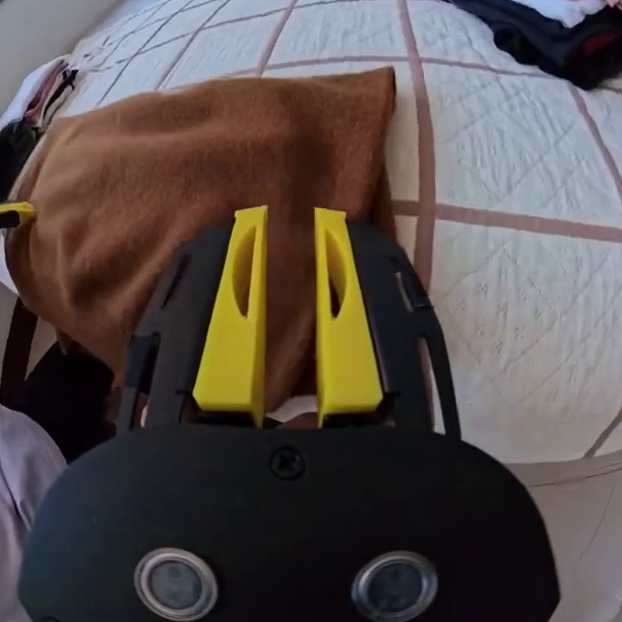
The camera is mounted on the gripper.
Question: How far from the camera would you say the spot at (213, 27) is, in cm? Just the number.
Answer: 29.9

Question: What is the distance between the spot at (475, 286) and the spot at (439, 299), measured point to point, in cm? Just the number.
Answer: 2.5

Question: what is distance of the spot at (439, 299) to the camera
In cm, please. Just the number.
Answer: 16.8

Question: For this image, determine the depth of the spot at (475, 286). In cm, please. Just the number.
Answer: 16.3

